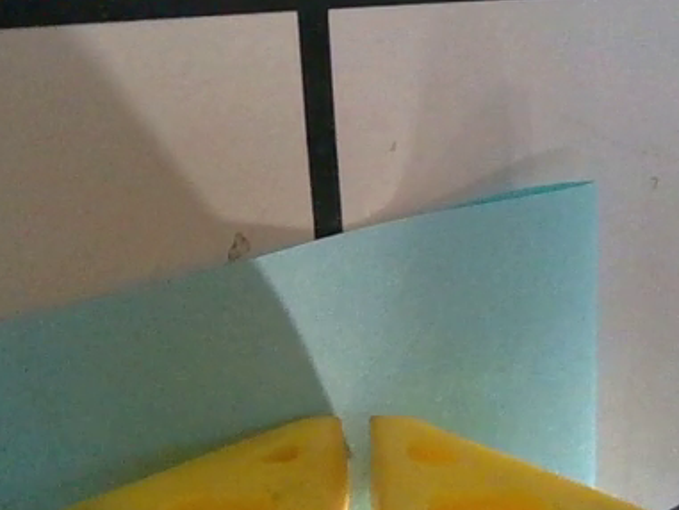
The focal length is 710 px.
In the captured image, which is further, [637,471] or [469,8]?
[637,471]

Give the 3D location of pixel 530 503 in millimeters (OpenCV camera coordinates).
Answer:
(19, 24, 72)

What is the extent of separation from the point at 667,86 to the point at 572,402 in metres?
0.053

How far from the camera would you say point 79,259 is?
0.242 ft

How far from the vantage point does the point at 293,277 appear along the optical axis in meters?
0.086

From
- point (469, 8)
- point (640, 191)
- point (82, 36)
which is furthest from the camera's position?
point (640, 191)

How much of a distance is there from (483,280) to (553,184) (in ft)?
0.059

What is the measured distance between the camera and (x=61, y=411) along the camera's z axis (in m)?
0.077

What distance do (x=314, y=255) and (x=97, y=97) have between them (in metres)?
0.032

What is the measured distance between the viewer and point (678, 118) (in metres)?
0.114

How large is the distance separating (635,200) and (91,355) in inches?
3.35

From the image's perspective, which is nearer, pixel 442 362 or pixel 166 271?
pixel 166 271

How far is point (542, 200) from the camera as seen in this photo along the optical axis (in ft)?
0.339

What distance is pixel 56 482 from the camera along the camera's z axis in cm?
7.9

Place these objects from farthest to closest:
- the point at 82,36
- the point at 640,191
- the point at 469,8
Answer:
the point at 640,191, the point at 469,8, the point at 82,36

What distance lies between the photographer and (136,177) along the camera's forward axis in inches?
2.92

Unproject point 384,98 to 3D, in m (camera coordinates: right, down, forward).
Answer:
(0.006, -0.019, 0.086)

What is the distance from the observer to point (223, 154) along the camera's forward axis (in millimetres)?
78

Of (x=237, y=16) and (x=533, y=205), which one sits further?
(x=533, y=205)

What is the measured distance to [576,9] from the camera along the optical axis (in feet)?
0.320

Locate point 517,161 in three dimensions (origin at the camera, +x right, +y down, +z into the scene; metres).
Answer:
(0.025, -0.013, 0.099)
